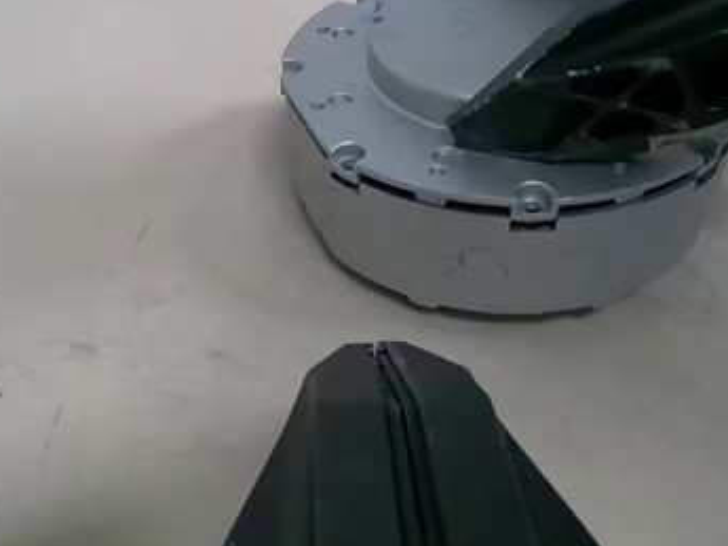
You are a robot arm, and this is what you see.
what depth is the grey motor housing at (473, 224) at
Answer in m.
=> About 0.148 metres from the camera.
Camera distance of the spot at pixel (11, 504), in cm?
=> I'd say 12.8 centimetres.
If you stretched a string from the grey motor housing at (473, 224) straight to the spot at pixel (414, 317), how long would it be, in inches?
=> About 1.0 inches apart.
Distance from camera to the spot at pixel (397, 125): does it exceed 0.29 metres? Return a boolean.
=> False
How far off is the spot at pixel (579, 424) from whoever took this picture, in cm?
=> I'd say 14.5 centimetres.
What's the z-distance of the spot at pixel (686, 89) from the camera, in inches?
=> About 5.0 inches from the camera.
